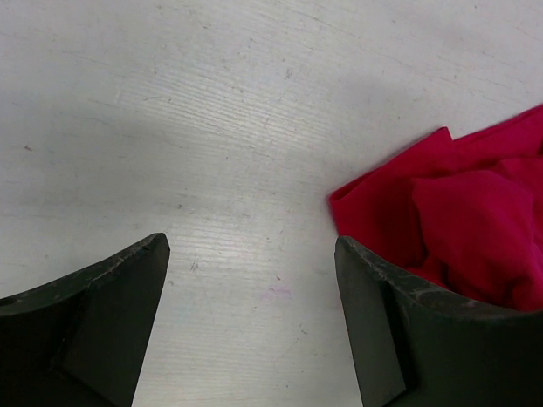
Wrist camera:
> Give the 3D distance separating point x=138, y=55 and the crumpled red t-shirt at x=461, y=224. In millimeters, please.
~239 millimeters
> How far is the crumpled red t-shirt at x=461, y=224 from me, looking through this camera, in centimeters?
~23.8 centimeters
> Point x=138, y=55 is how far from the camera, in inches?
~8.1 inches
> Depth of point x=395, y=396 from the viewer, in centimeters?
~8.4 centimeters
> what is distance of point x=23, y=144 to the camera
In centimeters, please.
~19.5 centimeters
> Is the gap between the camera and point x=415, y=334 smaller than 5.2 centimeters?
no
